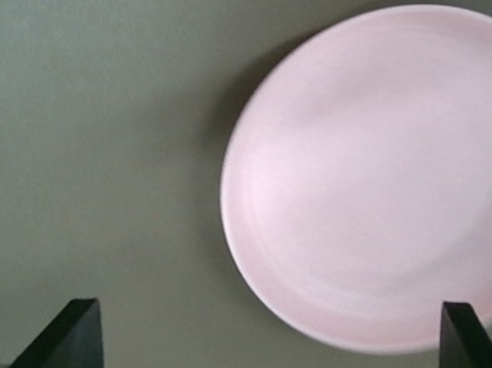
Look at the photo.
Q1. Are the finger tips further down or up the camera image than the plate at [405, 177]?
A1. down

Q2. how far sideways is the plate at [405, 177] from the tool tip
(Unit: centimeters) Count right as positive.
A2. 6.5

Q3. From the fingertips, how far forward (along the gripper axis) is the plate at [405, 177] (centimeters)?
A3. 16.1

